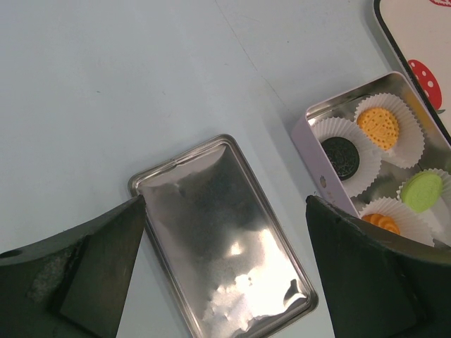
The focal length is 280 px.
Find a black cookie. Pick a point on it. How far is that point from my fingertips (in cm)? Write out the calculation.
Where the fingertips would meet: at (224, 203), depth ≈ 14.9 cm
Black cookie: at (342, 153), depth ≈ 28.7 cm
Forward = object depth - fingertip depth = 28.7 - 14.9 = 13.8 cm
Right of the fingertips ≈ 12.1 cm
Down from the fingertips ≈ -3.7 cm
Total distance = sqrt(forward^2 + right^2 + down^2) = sqrt(13.8^2 + 12.1^2 + (-3.7)^2) = 18.7 cm
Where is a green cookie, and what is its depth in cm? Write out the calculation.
Pixel: (421, 191)
Edges: (409, 205), (438, 176)
Apparent span = sqrt((438 - 409)^2 + (205 - 176)^2) = 41 px
True span ≈ 4.1 cm
Distance from the camera = focal length * true span / apparent span = 280 * 4.1 / 41 = 28.0 cm
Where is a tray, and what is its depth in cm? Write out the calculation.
Pixel: (238, 282)
Edges: (166, 272), (276, 219)
Apparent span = sqrt((276 - 166)^2 + (272 - 219)^2) = 122 px
True span ≈ 12.0 cm
Distance from the camera = focal length * true span / apparent span = 280 * 12.0 / 122 = 27.5 cm
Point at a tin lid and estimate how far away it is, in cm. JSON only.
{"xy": [416, 26], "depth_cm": 34.0}
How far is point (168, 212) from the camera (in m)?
0.276
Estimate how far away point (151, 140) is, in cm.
29.2
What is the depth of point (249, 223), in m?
0.278
